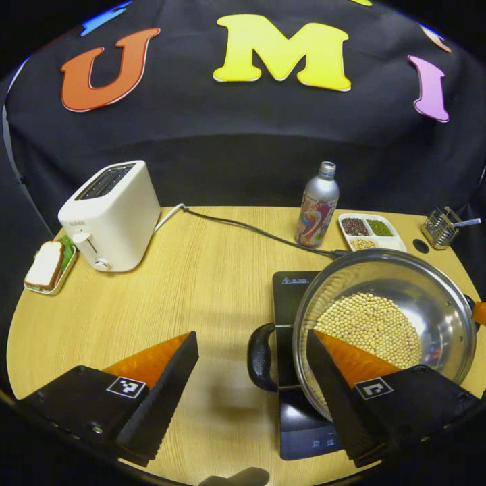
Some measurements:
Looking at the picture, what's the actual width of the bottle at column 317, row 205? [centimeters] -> 4.8 cm
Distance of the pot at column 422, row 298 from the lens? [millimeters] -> 229 mm
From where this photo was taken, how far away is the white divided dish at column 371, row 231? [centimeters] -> 37.5 cm
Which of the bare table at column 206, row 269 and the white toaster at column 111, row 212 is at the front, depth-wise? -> The white toaster
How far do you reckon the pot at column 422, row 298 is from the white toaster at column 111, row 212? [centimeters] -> 43.6 cm
